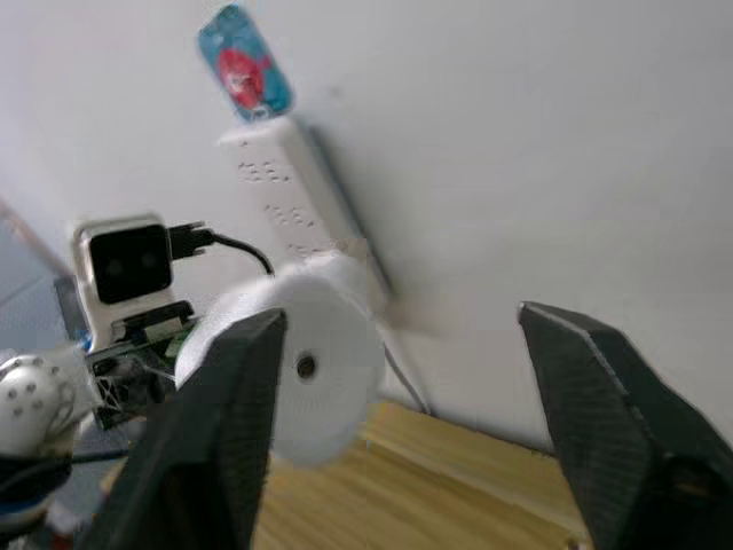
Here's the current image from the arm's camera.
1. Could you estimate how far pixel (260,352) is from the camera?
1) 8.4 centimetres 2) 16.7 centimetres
1
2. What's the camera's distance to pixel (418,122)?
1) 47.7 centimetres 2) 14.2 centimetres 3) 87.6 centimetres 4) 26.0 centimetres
4
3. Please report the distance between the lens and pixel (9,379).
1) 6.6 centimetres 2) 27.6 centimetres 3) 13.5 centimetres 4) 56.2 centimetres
2
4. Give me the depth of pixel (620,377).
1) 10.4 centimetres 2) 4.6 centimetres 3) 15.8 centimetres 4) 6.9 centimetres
4
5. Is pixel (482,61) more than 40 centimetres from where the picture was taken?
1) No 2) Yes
1
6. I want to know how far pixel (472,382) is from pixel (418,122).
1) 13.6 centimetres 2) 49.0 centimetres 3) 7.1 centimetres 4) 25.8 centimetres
4
